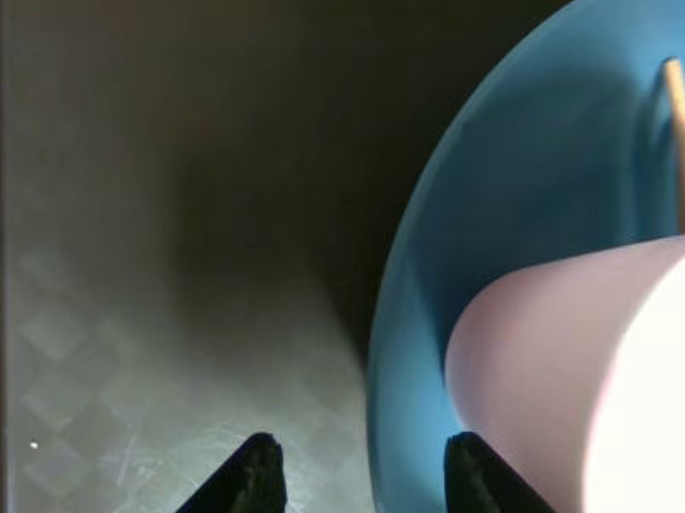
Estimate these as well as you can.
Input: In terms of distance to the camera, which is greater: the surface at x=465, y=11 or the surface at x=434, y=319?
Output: The surface at x=465, y=11
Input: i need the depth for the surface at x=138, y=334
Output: 14.5 cm
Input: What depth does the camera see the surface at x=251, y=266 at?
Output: 15.0 cm
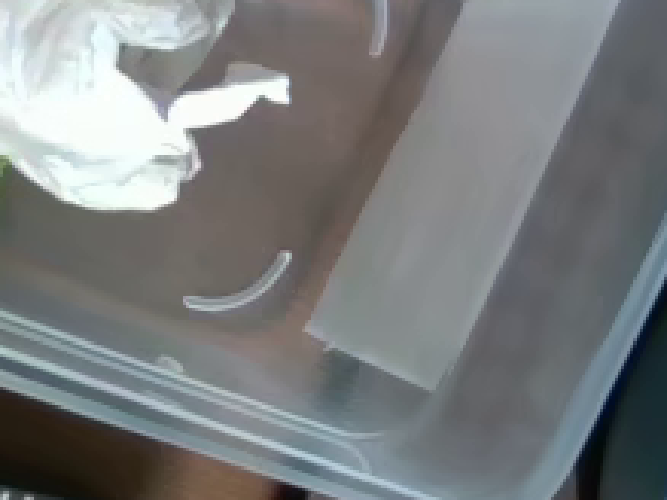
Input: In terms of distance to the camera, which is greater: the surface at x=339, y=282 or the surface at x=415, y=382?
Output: The surface at x=339, y=282
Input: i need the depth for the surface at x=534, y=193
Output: 21.3 cm
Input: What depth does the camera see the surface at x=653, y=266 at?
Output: 18.8 cm
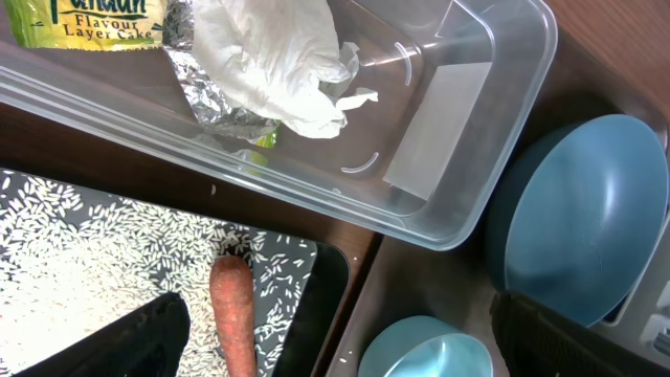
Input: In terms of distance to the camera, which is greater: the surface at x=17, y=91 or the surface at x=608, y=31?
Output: The surface at x=608, y=31
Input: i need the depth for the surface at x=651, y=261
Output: 36.0 cm
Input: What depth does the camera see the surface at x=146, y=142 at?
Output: 11.8 cm
